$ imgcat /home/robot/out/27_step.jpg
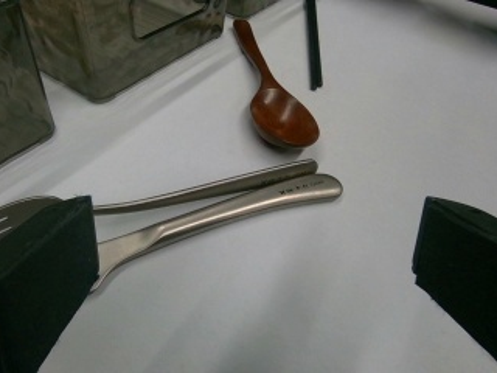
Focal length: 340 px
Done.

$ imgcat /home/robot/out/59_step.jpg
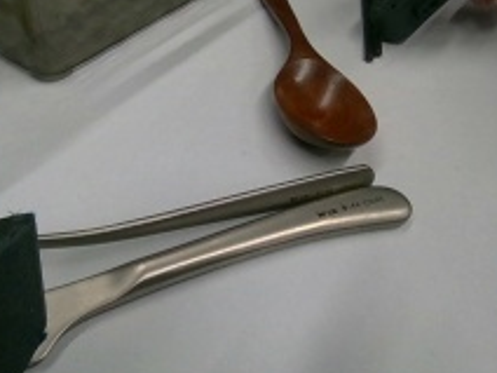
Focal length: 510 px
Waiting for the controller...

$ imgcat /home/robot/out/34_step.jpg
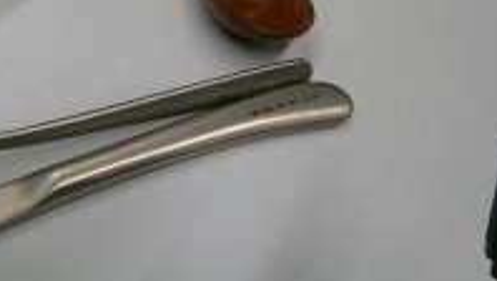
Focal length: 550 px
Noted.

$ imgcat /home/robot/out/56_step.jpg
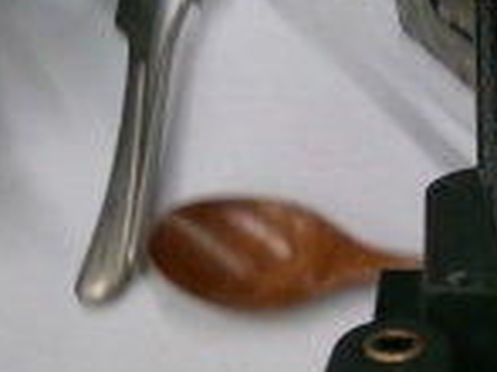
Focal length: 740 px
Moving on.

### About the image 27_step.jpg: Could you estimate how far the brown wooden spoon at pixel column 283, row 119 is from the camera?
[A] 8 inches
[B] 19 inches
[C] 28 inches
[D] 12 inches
[A] 8 inches

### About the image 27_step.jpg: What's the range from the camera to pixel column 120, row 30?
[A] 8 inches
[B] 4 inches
[A] 8 inches

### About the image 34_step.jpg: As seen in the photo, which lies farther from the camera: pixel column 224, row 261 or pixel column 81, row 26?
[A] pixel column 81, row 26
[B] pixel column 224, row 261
[A] pixel column 81, row 26

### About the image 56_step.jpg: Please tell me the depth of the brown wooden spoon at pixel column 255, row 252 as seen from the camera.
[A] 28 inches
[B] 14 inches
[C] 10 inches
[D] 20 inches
[C] 10 inches

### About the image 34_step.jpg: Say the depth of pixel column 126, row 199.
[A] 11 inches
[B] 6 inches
[B] 6 inches

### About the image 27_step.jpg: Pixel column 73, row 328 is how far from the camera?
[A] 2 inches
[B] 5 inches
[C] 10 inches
[B] 5 inches

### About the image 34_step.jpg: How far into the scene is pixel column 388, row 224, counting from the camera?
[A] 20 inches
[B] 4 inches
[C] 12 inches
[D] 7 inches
[D] 7 inches

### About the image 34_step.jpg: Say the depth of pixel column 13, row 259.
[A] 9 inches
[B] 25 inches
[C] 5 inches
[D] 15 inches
[C] 5 inches

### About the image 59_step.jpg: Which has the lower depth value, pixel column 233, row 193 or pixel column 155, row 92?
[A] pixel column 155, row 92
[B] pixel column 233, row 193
[B] pixel column 233, row 193

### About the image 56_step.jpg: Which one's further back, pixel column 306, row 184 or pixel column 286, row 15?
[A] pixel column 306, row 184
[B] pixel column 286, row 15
[B] pixel column 286, row 15

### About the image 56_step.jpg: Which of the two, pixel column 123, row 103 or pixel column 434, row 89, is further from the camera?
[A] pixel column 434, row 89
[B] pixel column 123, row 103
[B] pixel column 123, row 103

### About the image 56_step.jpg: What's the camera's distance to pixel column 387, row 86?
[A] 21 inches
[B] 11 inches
[B] 11 inches

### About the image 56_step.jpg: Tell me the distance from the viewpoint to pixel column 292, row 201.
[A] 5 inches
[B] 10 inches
[B] 10 inches

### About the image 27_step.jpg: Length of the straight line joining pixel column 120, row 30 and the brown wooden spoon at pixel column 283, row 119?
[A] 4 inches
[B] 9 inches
[A] 4 inches

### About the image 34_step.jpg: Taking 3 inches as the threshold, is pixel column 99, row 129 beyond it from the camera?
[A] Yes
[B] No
[A] Yes

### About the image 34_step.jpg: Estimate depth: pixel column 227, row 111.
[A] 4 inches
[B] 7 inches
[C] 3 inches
[B] 7 inches

